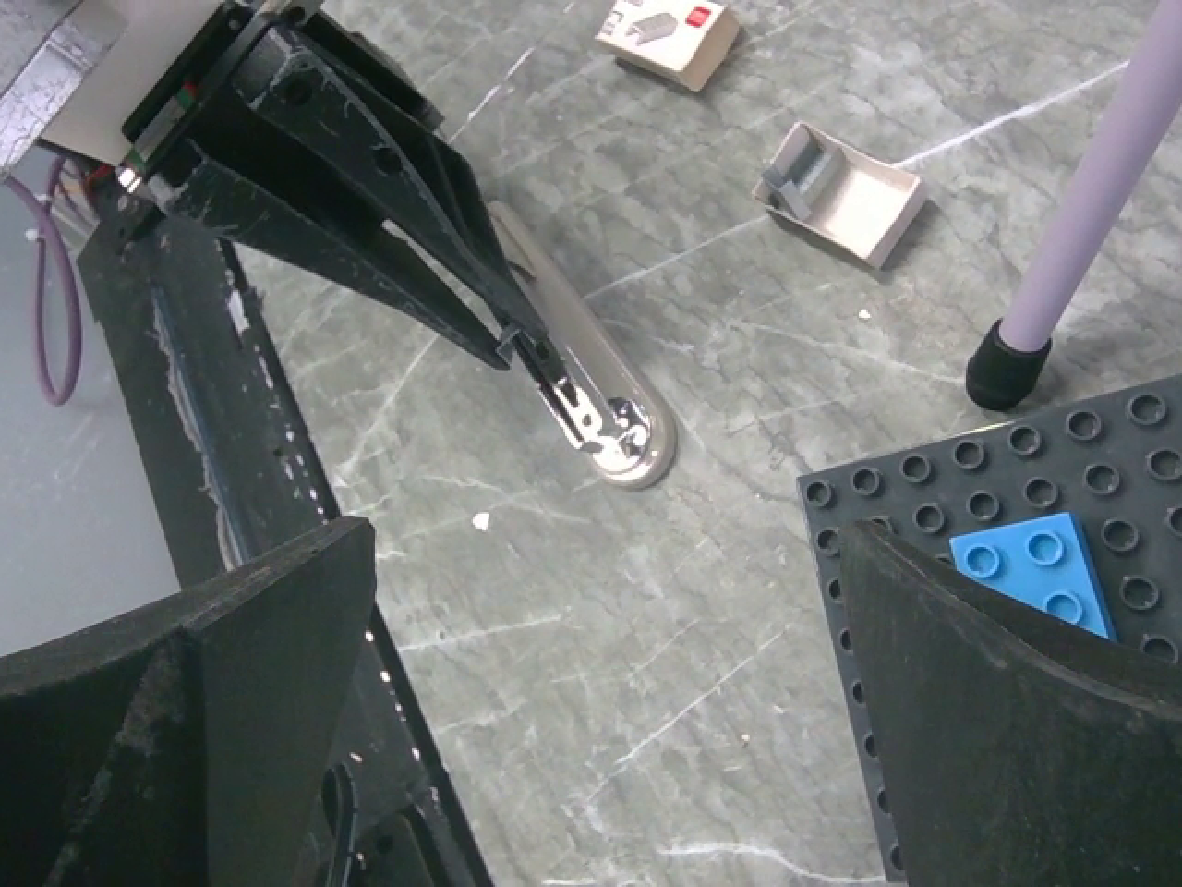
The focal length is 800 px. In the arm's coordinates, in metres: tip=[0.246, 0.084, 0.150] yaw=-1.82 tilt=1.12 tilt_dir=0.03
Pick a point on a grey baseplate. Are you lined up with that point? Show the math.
Grey baseplate: pixel (1147, 461)
Going straight down, the gripper lands at: (830, 559)
Gap right in the picture ≈ 0.094 m
Gap up in the picture ≈ 0.026 m
Picture right, in the arm's axes = (cos(yaw), sin(yaw)) = (cos(-1.82), sin(-1.82)) = (-0.247, -0.969)
Picture up, in the arm's axes = (-sin(yaw), cos(yaw)) = (0.969, -0.247)
Move = gap right · picture right + gap up · picture up = 0.094 · (-0.247, -0.969) + 0.026 · (0.969, -0.247) = (0.002, -0.098) m
New position = tip + move = (0.246, 0.084) + (0.002, -0.098) = (0.248, -0.014) m
Distance to move = √(0.002² + (-0.098)²) = 0.098 m
Lined up (within 0.02 m)? 0.098 ≥ 0.02, so no
